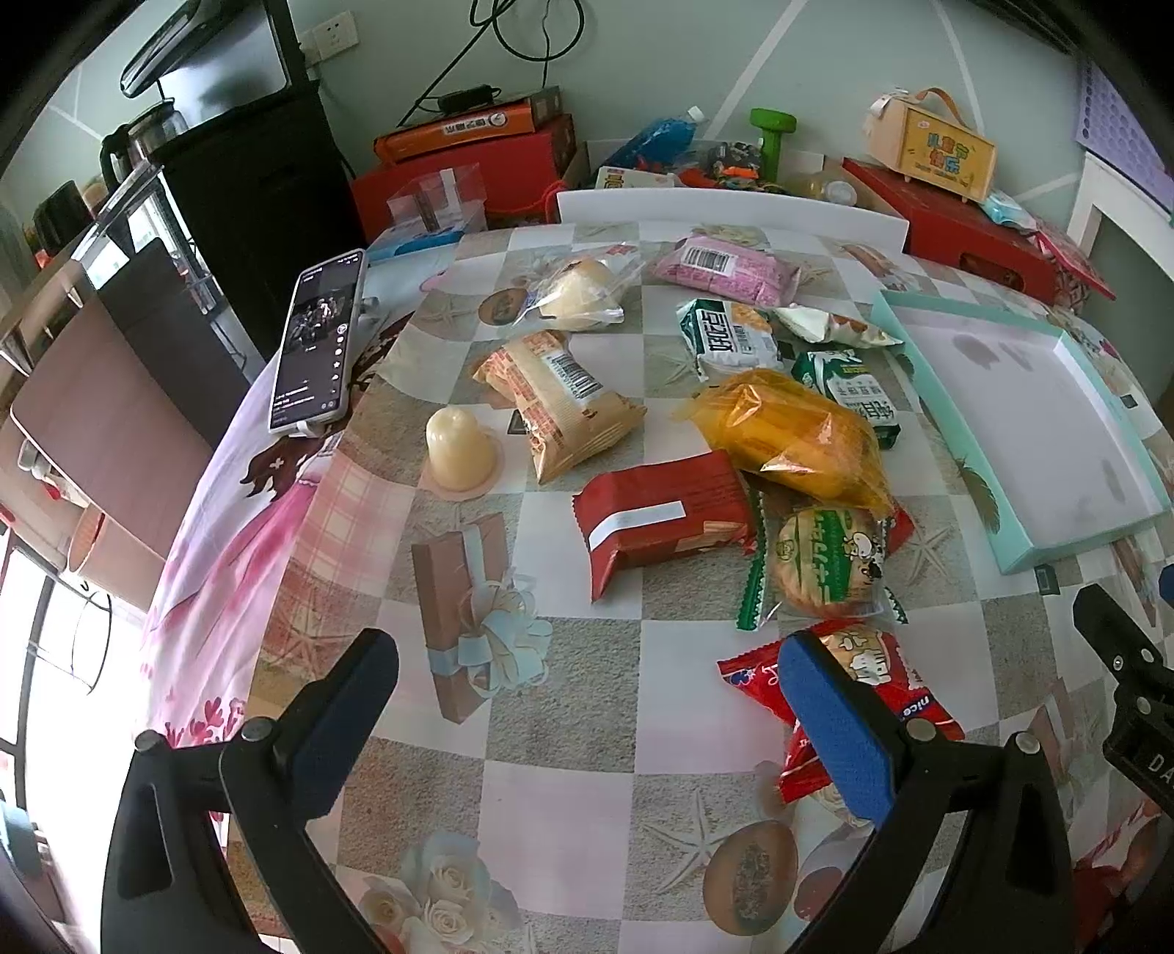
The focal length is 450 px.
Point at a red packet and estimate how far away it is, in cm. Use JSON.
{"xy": [646, 514], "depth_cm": 19.1}
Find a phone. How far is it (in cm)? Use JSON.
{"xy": [315, 359], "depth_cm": 28.9}
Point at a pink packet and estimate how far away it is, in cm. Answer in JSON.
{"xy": [703, 263], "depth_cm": 29.5}
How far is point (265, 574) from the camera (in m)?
0.224
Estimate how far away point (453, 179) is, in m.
0.471
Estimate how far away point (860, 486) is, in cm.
17.8
